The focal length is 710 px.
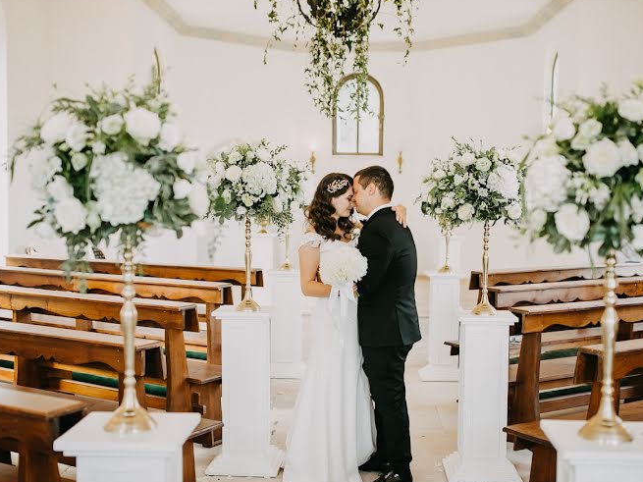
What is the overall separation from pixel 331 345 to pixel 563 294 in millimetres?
2214

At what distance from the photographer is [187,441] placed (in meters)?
3.53

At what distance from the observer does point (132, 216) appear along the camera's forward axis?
2280 millimetres

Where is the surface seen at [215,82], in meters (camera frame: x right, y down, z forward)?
(-1.85, -2.77, 12.58)

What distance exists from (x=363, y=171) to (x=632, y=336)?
2052mm

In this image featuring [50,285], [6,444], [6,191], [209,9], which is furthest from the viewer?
[209,9]

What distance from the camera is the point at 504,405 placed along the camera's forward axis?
4.06m

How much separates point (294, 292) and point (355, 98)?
6.21 ft

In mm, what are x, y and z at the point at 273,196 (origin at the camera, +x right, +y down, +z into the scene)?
(-311, -288, 4652)

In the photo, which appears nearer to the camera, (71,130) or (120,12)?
(71,130)

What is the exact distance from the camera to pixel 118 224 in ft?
7.60

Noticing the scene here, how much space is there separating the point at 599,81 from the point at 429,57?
4.29 meters

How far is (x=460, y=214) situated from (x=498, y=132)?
781cm

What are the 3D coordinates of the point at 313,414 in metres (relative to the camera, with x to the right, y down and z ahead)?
(-0.04, 0.95, 3.91)

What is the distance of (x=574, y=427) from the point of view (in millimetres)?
2413

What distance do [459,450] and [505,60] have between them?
9.36 meters

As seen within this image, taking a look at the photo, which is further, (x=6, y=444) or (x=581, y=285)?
(x=581, y=285)

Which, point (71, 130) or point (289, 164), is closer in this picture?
point (71, 130)

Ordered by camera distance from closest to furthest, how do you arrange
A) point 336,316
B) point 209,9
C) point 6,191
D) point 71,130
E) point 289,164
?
1. point 71,130
2. point 336,316
3. point 289,164
4. point 6,191
5. point 209,9

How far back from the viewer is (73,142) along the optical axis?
7.42 ft

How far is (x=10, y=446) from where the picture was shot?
3.09 m

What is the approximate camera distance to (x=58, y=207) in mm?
2278

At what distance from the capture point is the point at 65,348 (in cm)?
347
